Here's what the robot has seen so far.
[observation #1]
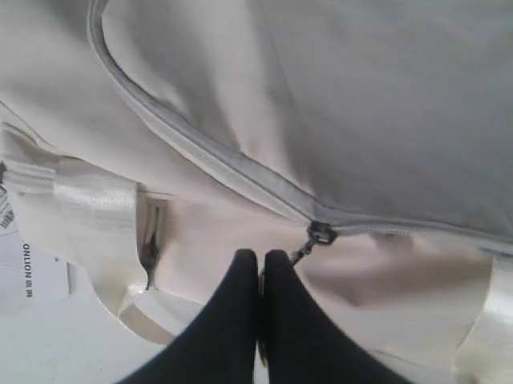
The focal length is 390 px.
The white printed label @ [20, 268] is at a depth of 349 millimeters.
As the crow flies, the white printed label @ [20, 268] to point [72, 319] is 69 millimeters.
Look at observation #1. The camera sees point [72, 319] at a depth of 329 millimeters.
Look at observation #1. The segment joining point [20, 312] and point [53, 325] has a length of 33 millimeters.
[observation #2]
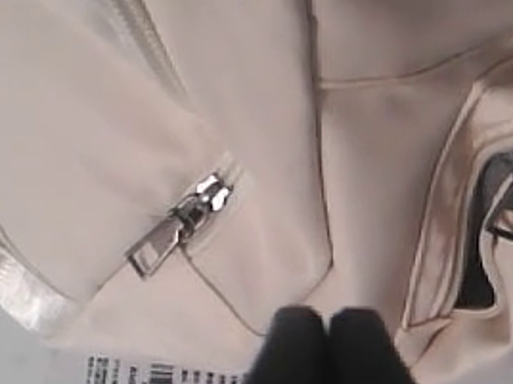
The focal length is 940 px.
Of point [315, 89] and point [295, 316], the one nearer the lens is point [295, 316].
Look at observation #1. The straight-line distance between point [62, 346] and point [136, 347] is 62 millimeters.
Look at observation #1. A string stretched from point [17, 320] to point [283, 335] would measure 342 millimeters.
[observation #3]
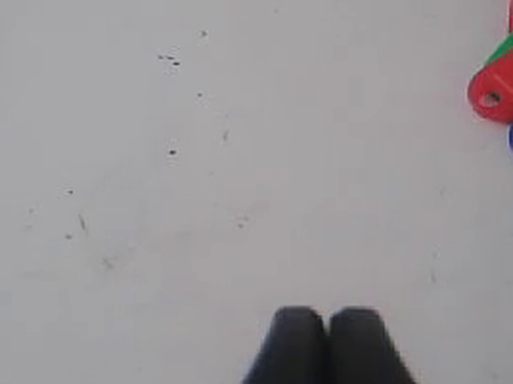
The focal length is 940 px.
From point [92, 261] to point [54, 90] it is 72 millimeters.
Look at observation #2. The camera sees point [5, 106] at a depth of 317 millimeters.
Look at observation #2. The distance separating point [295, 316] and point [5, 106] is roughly 225 millimeters.
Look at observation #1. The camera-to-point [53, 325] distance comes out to 328 millimeters.
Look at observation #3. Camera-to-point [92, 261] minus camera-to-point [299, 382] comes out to 174 millimeters.
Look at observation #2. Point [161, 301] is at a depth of 299 millimeters.
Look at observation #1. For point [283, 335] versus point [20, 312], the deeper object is point [20, 312].
